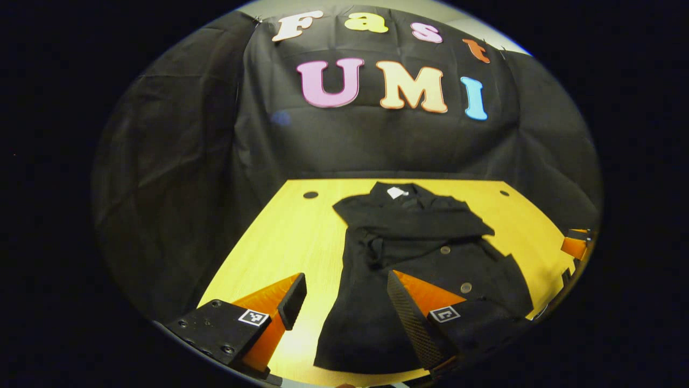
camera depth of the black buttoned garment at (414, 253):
27.8 cm
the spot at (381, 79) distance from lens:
57.5 cm
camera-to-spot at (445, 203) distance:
43.5 cm
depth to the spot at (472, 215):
32.8 cm
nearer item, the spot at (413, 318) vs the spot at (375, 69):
the spot at (413, 318)
